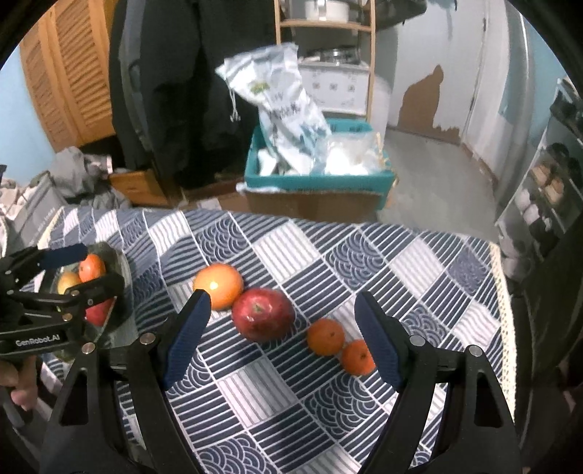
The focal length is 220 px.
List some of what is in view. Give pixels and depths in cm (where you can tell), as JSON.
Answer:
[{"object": "table", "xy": [418, 262], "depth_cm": 30.0}, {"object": "dark glass bowl", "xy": [120, 262]}, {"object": "red apple", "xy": [262, 319], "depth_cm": 23.2}]

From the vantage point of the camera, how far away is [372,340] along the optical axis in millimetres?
85

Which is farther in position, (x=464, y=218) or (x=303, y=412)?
(x=464, y=218)

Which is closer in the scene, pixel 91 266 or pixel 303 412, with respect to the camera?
pixel 303 412

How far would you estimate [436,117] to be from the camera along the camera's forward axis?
3.824ft

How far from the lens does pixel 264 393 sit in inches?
8.72

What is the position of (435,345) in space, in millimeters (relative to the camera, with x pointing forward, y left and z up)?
(228, -211, -151)

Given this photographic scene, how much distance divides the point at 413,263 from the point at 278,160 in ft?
1.33

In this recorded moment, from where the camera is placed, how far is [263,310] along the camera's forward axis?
236 millimetres

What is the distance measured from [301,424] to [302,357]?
9.0cm

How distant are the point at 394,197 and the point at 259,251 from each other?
83.1 cm

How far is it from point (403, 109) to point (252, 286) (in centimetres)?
157.6

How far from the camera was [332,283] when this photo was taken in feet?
1.01

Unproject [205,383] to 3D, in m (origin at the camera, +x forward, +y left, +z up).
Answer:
(0.226, 0.095, -0.184)

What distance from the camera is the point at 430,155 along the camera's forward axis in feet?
3.77

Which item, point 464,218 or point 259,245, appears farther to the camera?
point 464,218

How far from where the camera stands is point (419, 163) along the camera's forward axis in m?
1.10

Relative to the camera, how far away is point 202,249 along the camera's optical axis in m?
0.34
